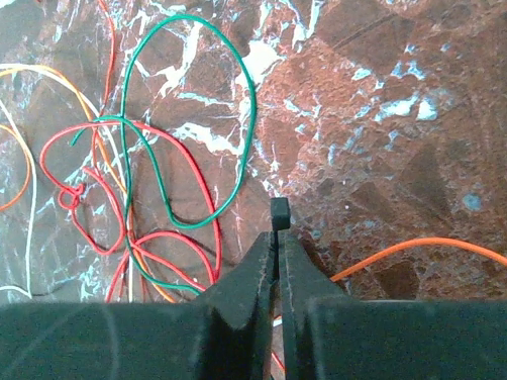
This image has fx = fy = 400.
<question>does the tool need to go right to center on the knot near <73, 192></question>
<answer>no</answer>
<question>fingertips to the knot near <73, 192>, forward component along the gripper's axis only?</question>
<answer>7.6 centimetres</answer>
